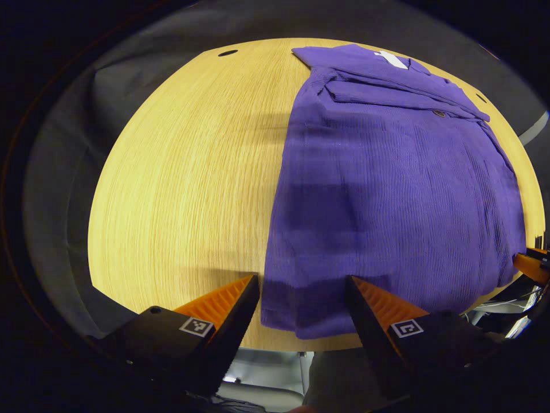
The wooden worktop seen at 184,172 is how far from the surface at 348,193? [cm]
Approx. 16.9 centimetres.

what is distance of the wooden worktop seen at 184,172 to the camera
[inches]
Approx. 7.2 inches.

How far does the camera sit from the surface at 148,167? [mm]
Approx. 197 millimetres.

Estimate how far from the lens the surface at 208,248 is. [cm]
Approx. 15.7 centimetres.

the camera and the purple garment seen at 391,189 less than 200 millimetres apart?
Yes.

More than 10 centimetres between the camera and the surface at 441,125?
Yes.

